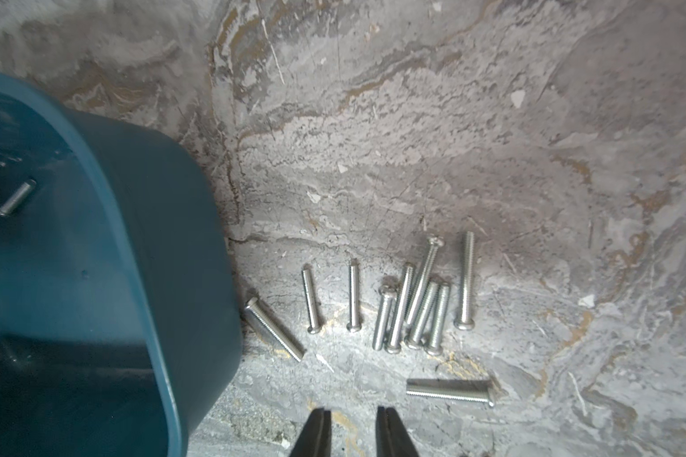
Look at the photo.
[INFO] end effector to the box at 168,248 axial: 4.3 cm.
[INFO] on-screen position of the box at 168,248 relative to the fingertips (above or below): Above.
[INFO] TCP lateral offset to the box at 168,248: Left: 7.5 cm.
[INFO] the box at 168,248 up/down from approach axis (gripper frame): Up: 3.6 cm.
